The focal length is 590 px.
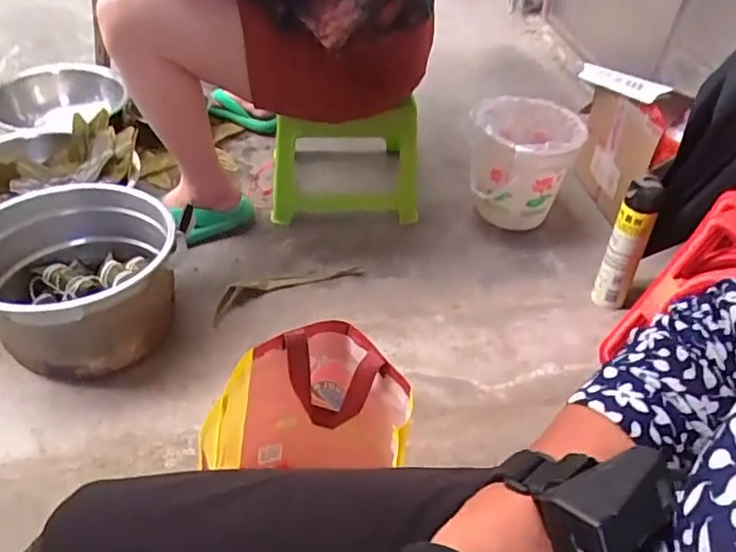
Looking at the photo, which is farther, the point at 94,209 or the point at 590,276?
the point at 590,276

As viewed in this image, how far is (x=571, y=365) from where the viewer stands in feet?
3.32

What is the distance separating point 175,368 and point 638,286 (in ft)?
2.94

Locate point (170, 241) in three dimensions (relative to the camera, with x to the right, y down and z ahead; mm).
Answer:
(-302, -53, 921)

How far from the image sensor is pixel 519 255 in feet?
4.06

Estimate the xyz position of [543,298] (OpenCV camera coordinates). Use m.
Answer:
(0.353, 0.045, 1.172)

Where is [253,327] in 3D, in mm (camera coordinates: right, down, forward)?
(-208, 93, 1091)

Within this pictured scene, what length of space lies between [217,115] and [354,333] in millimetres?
999

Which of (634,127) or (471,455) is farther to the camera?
(634,127)

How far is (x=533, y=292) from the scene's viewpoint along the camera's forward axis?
1176mm

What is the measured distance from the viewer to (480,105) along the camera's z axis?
1.15 metres

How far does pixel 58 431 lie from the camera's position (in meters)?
0.91

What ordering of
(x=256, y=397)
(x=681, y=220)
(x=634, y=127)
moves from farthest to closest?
(x=634, y=127) > (x=681, y=220) > (x=256, y=397)

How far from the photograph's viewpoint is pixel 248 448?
804 mm

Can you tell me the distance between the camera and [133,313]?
0.95 metres

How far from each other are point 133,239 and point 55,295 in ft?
0.52

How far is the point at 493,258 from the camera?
123.0 cm

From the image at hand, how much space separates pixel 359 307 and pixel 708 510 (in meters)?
0.91

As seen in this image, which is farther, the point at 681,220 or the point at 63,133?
the point at 63,133

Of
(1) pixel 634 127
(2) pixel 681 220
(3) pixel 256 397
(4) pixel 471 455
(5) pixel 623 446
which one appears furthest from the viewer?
(1) pixel 634 127

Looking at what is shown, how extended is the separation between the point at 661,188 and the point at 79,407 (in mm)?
1004

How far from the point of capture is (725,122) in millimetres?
881

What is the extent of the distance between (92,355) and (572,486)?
2.828ft
